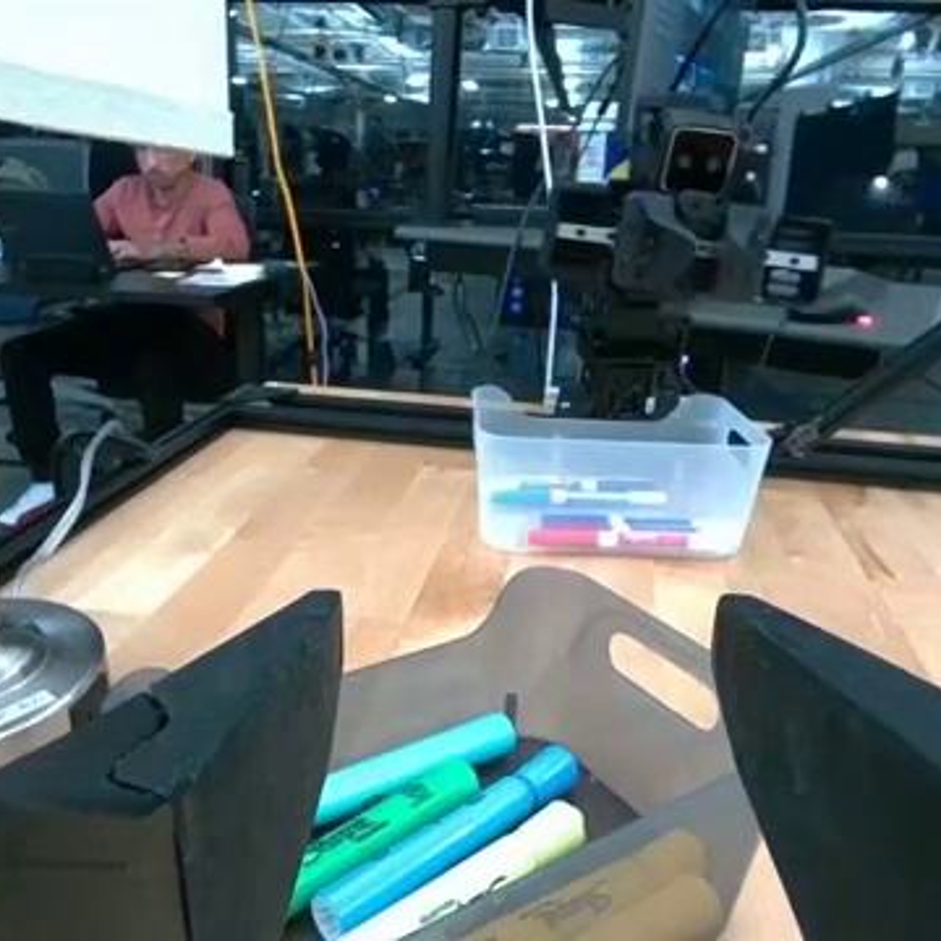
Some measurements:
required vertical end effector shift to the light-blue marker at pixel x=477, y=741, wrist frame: 16.6 centimeters down
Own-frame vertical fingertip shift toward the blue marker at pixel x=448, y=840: Down
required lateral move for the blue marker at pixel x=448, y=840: Left
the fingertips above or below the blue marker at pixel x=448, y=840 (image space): Above
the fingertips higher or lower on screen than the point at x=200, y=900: Higher
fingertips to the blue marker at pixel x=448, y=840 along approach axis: 14.5 centimeters
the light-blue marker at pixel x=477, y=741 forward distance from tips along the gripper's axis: 19.5 centimeters
